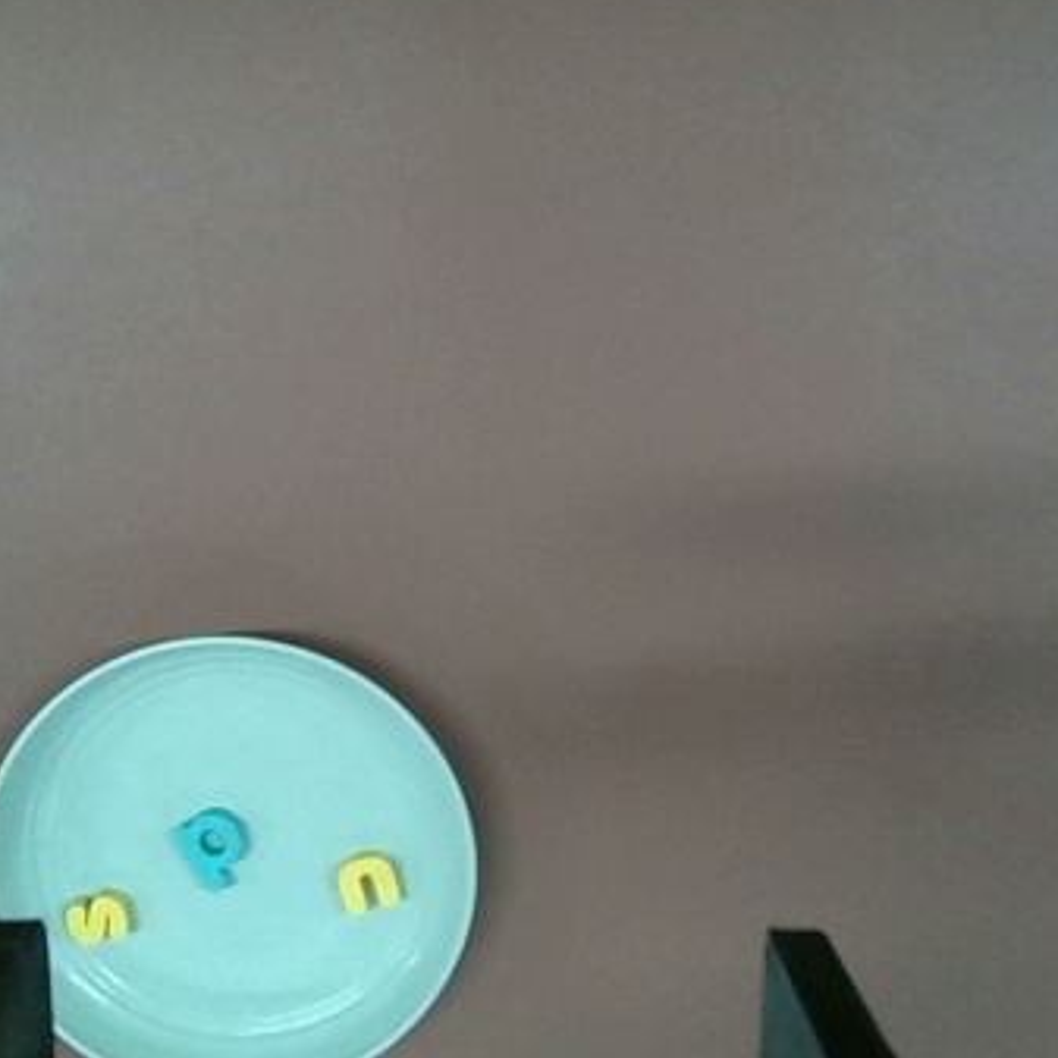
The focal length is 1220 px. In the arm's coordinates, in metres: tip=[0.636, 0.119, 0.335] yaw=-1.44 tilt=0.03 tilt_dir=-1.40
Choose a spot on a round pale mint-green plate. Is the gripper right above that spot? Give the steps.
Round pale mint-green plate: pixel (249, 987)
Where the gripper would land: (441, 565)
Offset right in the picture ≈ -0.086 m
Offset up in the picture ≈ -0.181 m
Picture right, in the arm's axes = (cos(yaw), sin(yaw)) = (cos(-1.44), sin(-1.44)) = (0.130, -0.991)
Picture up, in the arm's axes = (-sin(yaw), cos(yaw)) = (0.991, 0.130)
Move = offset right × picture right + offset up × picture up = -0.086 × (0.130, -0.991) + (-0.181) × (0.991, 0.130) = (-0.191, 0.062) m
Goal = tip + move = (0.636, 0.119) + (-0.191, 0.062) = (0.445, 0.181) m
Length of the move = √((-0.191)² + 0.062²) = 0.201 m
Lined up (within 0.02 m)? 0.201 ≥ 0.02, so no
